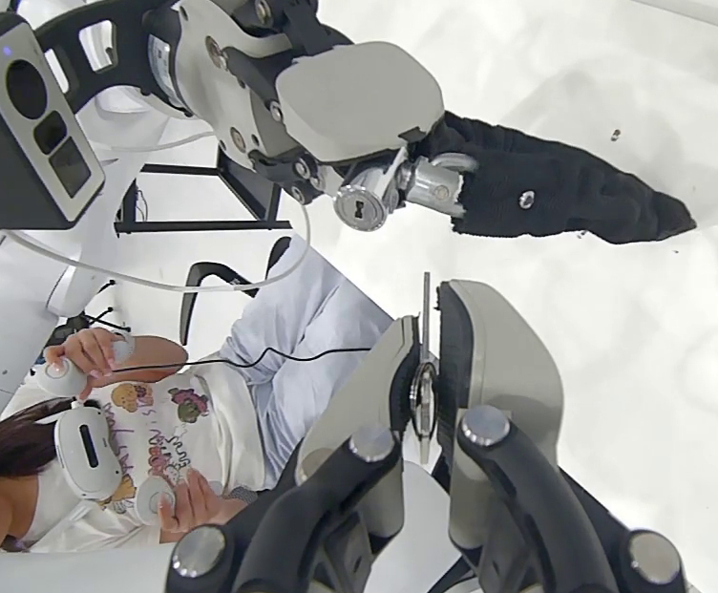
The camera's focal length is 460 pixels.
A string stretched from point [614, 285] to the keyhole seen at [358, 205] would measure 292 mm.
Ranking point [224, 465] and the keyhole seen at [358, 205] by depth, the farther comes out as point [224, 465].
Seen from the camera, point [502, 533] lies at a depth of 74 mm.
